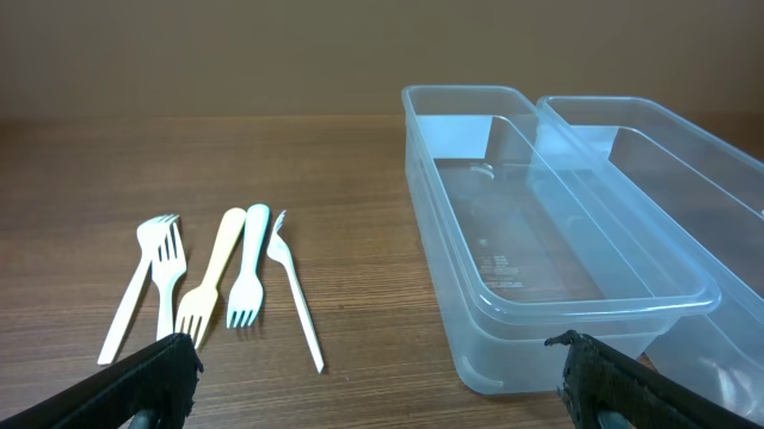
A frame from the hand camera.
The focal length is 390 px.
On a centred gripper, which side is a bumper pad against the container at (550, 267) least needed, left or right?
=> Left
Would the container at (550, 267) get closer to the centre if the camera's view shifted left?
=> No
